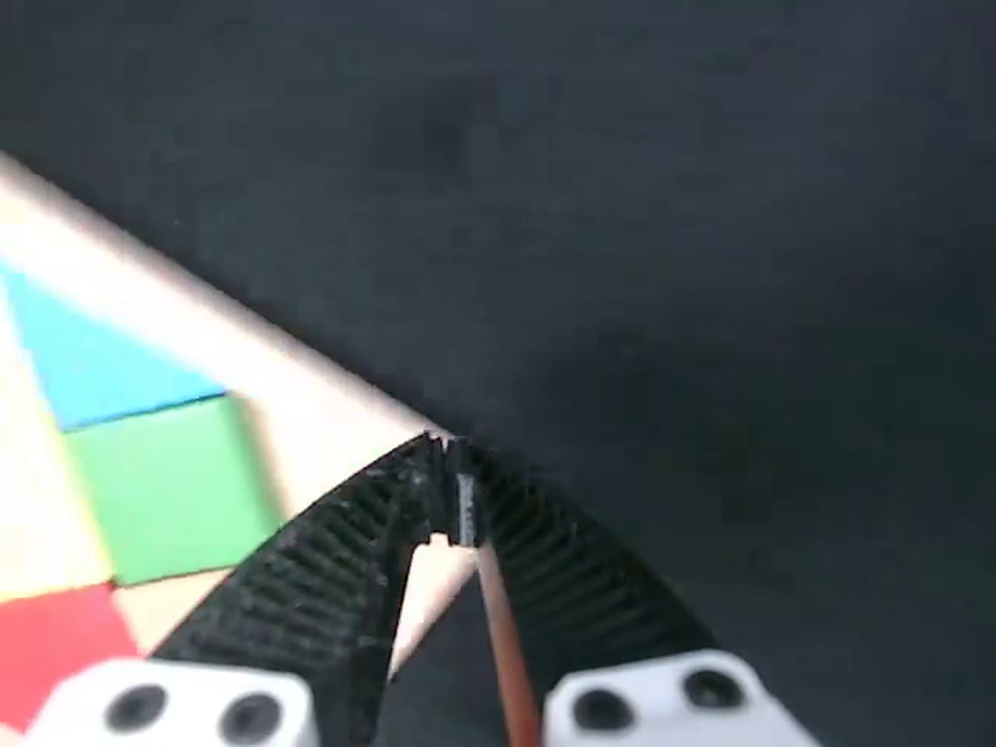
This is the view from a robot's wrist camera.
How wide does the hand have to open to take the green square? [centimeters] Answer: Roughly 3.6 cm.
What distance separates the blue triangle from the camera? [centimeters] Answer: Roughly 13.7 cm.
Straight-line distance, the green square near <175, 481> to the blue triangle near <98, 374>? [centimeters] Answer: Roughly 2.6 cm.
